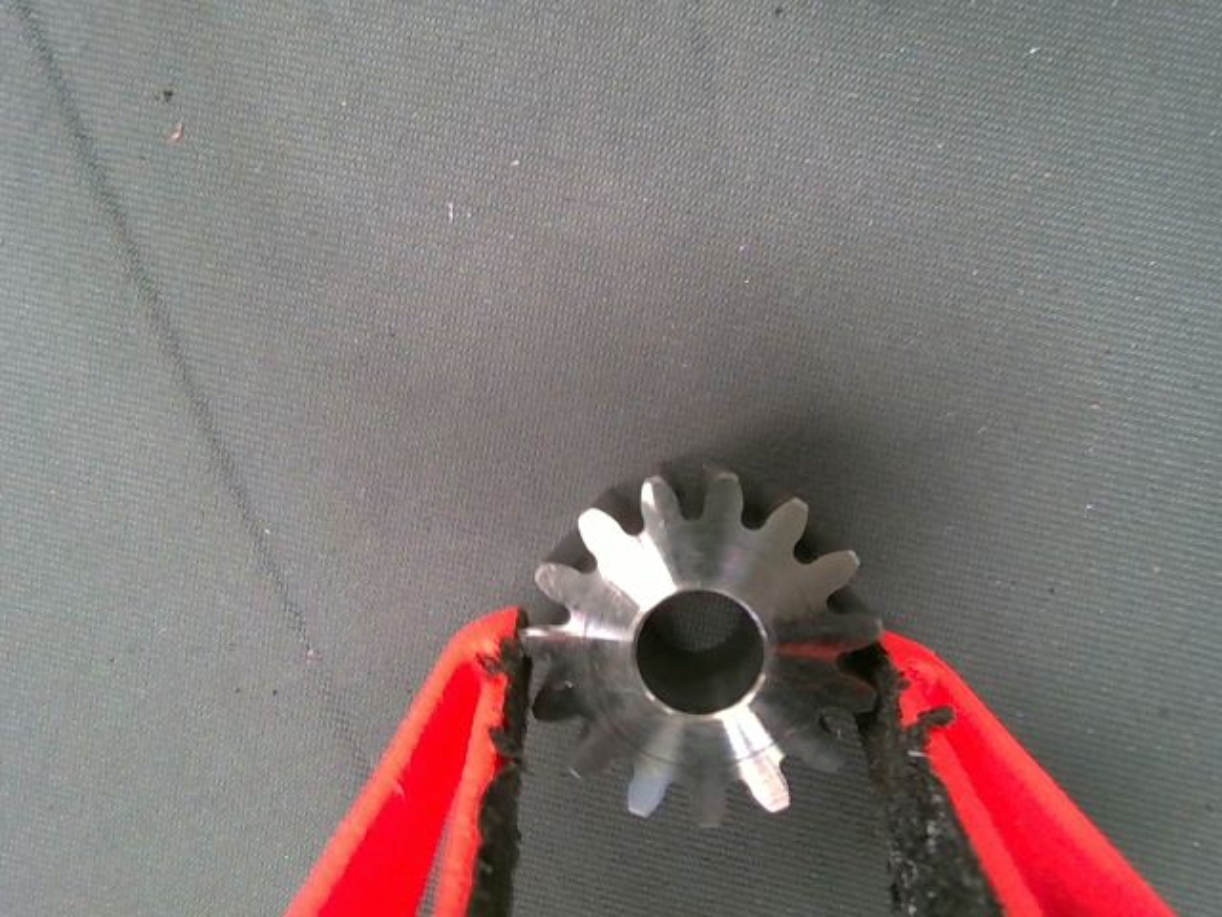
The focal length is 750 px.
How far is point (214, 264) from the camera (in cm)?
11.2
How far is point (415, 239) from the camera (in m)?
0.110
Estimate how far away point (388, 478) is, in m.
0.113
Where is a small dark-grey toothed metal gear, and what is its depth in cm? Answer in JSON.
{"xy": [701, 717], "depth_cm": 8.6}
